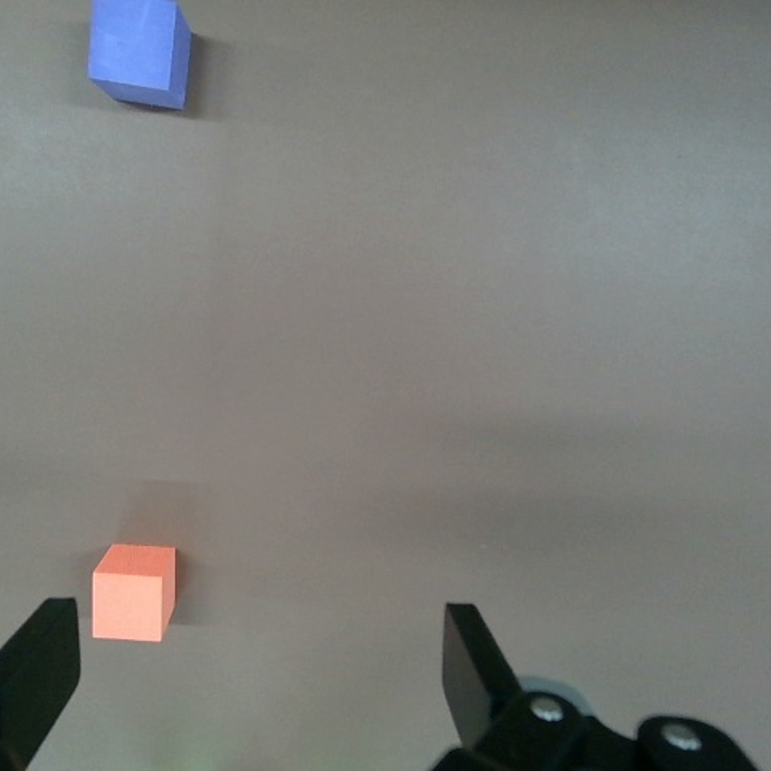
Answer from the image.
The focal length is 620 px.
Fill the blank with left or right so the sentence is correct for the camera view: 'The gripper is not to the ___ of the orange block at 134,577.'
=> Left
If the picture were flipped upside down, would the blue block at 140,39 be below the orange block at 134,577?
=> Yes
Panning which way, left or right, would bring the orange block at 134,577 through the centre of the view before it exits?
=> Left
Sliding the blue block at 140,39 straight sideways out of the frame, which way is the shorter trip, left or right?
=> Left
